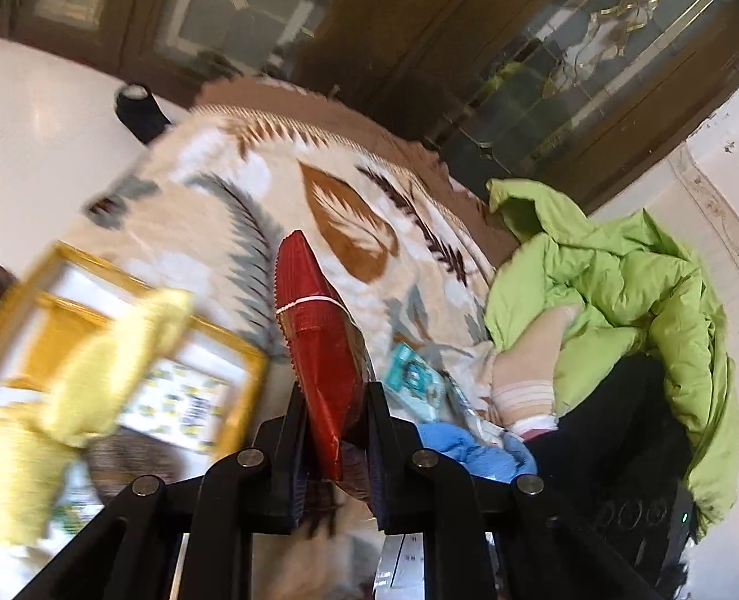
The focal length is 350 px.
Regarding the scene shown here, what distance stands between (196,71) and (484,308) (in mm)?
1083

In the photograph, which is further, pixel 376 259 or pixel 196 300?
pixel 376 259

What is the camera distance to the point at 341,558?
8.44 inches

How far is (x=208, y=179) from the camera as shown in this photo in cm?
31.0

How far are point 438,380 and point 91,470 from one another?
0.316 meters

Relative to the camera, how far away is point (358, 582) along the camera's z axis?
0.703ft

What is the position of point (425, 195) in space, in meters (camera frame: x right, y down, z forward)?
(0.086, -0.158, 0.504)

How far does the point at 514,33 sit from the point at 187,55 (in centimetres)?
96.0

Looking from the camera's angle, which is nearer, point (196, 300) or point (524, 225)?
point (196, 300)

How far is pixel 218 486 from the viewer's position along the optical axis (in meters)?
0.059

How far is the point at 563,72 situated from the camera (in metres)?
0.675

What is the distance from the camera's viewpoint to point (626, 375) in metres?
0.402

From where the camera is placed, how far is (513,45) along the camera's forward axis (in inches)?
25.92

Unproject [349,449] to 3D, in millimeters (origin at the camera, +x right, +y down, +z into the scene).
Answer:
(-5, 39, 85)

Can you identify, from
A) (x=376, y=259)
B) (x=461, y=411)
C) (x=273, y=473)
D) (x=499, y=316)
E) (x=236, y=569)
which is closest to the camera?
(x=236, y=569)

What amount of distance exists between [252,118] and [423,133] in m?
0.670

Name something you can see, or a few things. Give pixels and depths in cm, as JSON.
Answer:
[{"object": "lime green jacket", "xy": [630, 292], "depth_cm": 44.6}, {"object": "blue cloth", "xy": [471, 451], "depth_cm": 31.5}, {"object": "teal packet", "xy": [413, 380], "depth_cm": 33.0}, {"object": "gold-rimmed box", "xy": [236, 351], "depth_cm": 22.3}, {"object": "dark red foil pouch", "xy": [315, 337], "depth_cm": 9.7}, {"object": "leaf-patterned blanket", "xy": [220, 216], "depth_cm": 29.9}]

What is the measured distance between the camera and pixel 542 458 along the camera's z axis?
35.2 cm
